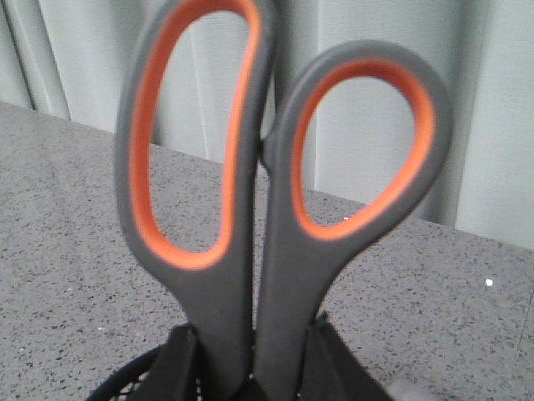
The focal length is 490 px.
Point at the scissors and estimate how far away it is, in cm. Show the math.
Position in the image: (211, 280)
Edges: (119, 115), (352, 257)
Apparent span = √((352 − 119)² + (257 − 115)²) = 273 px
Real span ≈ 6.6 cm
Distance = focal length × real span ÷ apparent span = 490 × 6.6 ÷ 273 = 11.8 cm
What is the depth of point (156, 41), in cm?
11.1
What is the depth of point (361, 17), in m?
0.332
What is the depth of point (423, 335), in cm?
28.1
